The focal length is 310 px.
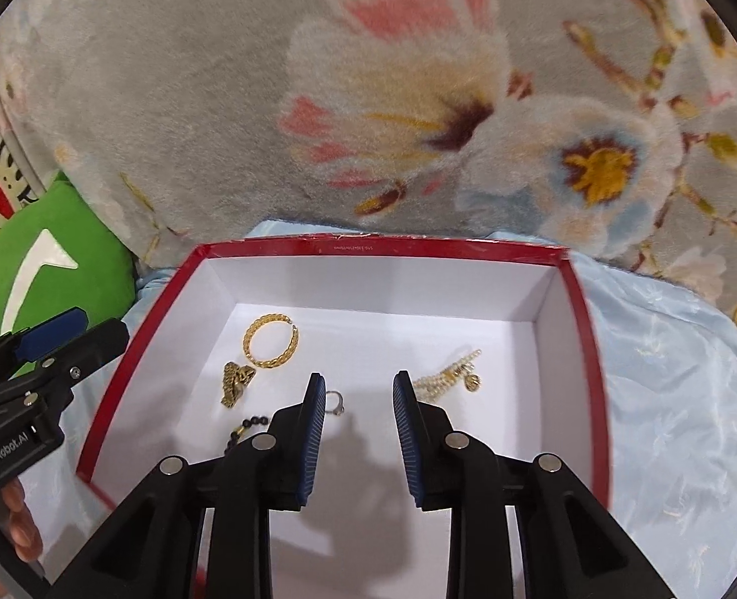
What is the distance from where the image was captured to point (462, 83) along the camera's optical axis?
164 millimetres

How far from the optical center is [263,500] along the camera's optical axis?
5.8cm

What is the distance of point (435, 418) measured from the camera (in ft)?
0.301

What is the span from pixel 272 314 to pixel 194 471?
0.819ft

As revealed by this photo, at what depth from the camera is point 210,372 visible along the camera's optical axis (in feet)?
0.904

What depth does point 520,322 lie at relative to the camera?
0.257m

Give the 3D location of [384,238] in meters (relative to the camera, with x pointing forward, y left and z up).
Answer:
(0.223, -0.011, 0.044)

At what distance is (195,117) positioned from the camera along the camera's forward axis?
20.9 centimetres

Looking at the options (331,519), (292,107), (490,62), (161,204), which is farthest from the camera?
(161,204)

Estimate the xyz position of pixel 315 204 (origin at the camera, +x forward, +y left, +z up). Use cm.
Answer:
(28.9, 5.0, 9.2)

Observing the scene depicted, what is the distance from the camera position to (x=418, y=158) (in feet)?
0.736

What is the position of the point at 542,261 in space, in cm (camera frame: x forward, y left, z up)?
(20.1, -12.7, 2.8)

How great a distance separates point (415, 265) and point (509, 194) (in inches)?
4.16

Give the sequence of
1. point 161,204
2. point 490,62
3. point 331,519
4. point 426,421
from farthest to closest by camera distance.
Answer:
point 161,204, point 331,519, point 490,62, point 426,421

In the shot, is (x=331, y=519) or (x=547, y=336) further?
(x=547, y=336)

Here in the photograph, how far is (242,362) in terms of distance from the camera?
27.8 cm

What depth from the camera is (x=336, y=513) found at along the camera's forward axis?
181 mm

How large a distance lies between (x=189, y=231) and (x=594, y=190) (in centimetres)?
42.9

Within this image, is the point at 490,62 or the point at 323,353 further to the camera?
the point at 323,353

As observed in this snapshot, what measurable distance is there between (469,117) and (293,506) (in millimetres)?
236

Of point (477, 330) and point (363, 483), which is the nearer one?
point (363, 483)

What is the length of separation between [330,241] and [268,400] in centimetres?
14.4

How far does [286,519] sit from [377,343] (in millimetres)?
166
